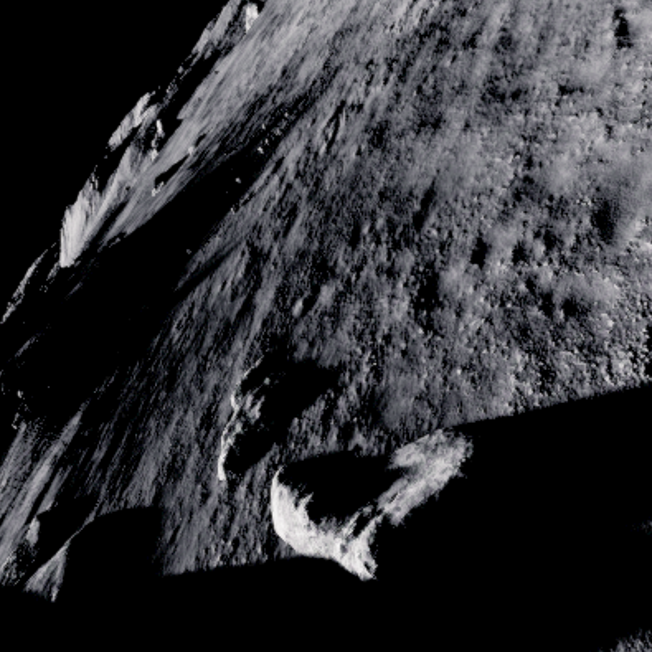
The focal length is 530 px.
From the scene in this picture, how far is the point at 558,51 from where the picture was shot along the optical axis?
10127mm

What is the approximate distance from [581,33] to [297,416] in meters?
8.40

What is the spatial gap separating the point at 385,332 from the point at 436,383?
6.18 ft

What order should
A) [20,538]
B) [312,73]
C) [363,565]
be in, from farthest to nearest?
[312,73] → [20,538] → [363,565]

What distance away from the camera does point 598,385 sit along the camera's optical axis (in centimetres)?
532

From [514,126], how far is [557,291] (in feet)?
14.6

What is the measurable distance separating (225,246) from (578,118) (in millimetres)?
12906

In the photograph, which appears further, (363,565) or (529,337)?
(529,337)

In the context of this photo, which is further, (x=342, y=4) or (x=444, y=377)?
(x=342, y=4)

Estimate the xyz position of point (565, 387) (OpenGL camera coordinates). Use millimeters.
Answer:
(2638, -683, -5598)

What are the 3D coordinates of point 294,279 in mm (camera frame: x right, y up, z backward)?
(-709, 1018, -12990)

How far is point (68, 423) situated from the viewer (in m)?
19.3

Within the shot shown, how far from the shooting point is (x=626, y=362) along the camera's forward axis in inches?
207

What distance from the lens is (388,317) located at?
9.02 m

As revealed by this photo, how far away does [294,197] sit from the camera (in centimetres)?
1695

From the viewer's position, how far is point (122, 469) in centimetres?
1357

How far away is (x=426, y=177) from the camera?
1111cm

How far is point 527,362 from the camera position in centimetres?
621

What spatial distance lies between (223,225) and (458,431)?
16511 millimetres

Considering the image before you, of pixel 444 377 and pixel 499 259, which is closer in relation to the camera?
pixel 444 377

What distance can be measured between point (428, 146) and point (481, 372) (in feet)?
22.6

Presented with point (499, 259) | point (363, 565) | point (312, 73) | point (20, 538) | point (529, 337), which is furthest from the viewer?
point (312, 73)

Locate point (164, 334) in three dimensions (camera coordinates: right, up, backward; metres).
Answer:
(-5.33, -0.40, -18.14)
